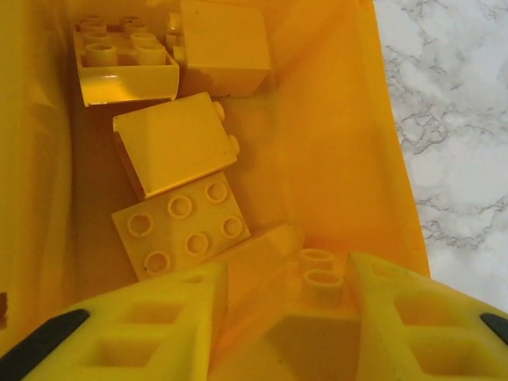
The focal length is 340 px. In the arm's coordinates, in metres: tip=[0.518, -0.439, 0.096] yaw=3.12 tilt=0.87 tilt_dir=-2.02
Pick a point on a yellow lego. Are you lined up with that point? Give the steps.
Yellow lego: pixel (319, 311)
Where the gripper would land if it went straight down: (282, 275)
Error right in the image ~ -0.001 m
Error up in the image ~ -0.007 m
Image right, in the arm's axes = (cos(yaw), sin(yaw)) = (cos(3.12), sin(3.12)) = (-1.000, 0.022)
Image up, in the arm's axes = (-sin(yaw), cos(yaw)) = (-0.022, -1.000)
Move = error right * image right + error up * image up = -0.001 * (-1.000, 0.022) + (-0.007) * (-0.022, -1.000) = (0.001, 0.007) m
Target = tip + move = (0.518, -0.439) + (0.001, 0.007) = (0.519, -0.432) m
Length of the move = sqrt(0.001**2 + 0.007**2) = 0.007 m
Lined up (within 0.02 m)? 0.007 < 0.02, so yes
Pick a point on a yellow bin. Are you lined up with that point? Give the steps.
Yellow bin: pixel (350, 91)
Where the gripper would land if it went straight down: (282, 275)
Error right in the image ~ 0.034 m
Error up in the image ~ 0.068 m
Image right, in the arm's axes = (cos(yaw), sin(yaw)) = (cos(3.12), sin(3.12)) = (-1.000, 0.022)
Image up, in the arm's axes = (-sin(yaw), cos(yaw)) = (-0.022, -1.000)
Move = error right * image right + error up * image up = 0.034 * (-1.000, 0.022) + 0.068 * (-0.022, -1.000) = (-0.035, -0.067) m
Target = tip + move = (0.518, -0.439) + (-0.035, -0.067) = (0.483, -0.506) m
Length of the move = sqrt((-0.035)**2 + (-0.067)**2) = 0.076 m
Lined up (within 0.02 m)? 0.076 >= 0.02, so no
